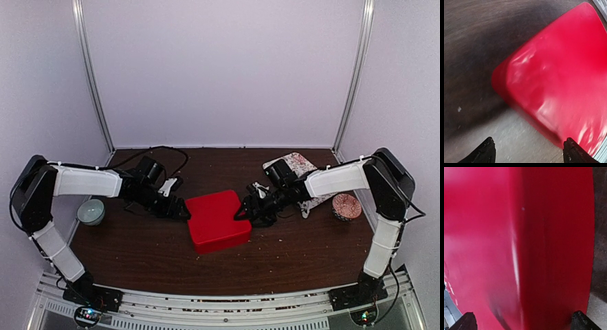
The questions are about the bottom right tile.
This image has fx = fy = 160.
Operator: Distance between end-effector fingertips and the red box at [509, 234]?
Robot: approximately 2.5 inches
